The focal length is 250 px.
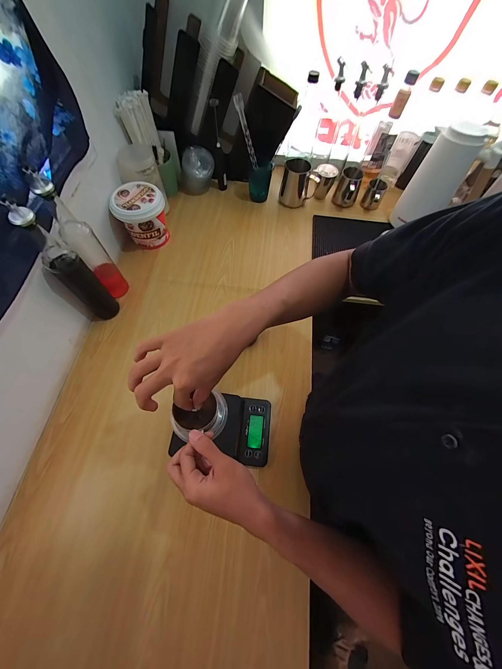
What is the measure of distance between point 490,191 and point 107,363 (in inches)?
48.42

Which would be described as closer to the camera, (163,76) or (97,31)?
(97,31)

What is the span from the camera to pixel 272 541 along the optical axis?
301mm

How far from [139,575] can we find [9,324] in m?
0.508

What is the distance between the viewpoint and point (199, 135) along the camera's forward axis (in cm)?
74.2

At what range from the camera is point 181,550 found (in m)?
0.454

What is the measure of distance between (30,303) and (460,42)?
45.11 inches

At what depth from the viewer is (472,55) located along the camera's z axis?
61.5cm

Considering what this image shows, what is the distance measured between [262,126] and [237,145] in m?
0.087

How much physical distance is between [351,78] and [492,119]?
1.364 feet

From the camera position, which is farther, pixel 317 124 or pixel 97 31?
pixel 317 124

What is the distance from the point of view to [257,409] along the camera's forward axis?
1.758 feet

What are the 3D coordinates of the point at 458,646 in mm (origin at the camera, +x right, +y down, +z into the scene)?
(142, 214, 172)

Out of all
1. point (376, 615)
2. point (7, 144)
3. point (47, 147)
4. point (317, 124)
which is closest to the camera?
point (376, 615)

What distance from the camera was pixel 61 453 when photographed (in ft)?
1.605

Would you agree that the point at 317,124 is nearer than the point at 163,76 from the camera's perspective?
No

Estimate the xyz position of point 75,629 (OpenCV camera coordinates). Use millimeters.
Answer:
(-275, 461, 392)

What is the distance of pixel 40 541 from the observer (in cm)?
43.5

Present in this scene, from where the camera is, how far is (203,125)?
714 mm

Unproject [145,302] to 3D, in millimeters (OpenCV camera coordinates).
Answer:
(-282, -87, 673)

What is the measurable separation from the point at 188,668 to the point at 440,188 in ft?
3.788

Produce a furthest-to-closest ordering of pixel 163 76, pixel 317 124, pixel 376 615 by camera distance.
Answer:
1. pixel 317 124
2. pixel 163 76
3. pixel 376 615

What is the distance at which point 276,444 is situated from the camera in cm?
52.3
